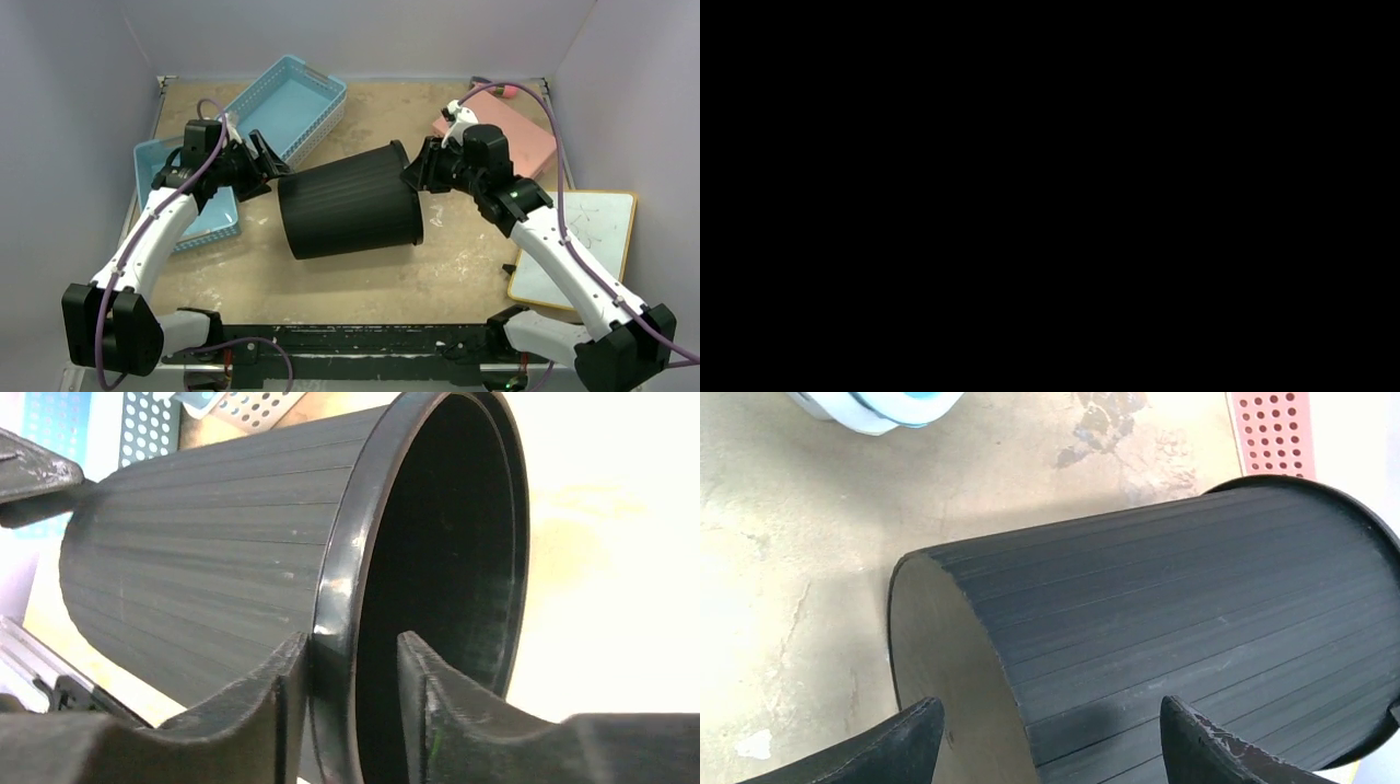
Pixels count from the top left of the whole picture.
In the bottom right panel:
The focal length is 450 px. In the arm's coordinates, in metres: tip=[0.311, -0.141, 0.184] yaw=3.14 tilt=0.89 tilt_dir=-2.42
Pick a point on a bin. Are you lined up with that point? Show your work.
Bin: at (1186, 614)
Where the gripper would land, going straight down: (1045, 703)
Offset right in the image ≈ 0.070 m
Offset up in the image ≈ 0.019 m
Image right, in the arm's axes = (cos(yaw), sin(yaw)) = (cos(3.14), sin(3.14)) = (-1.000, 0.002)
Image up, in the arm's axes = (-sin(yaw), cos(yaw)) = (-0.002, -1.000)
Move = offset right × image right + offset up × image up = 0.070 × (-1.000, 0.002) + 0.019 × (-0.002, -1.000) = (-0.070, -0.019) m
Goal = tip + move = (0.311, -0.141) + (-0.070, -0.019) = (0.241, -0.160) m
Distance to move = √((-0.070)² + (-0.019)²) = 0.073 m
Lined up (within 0.02 m)? 0.073 ≥ 0.02, so no
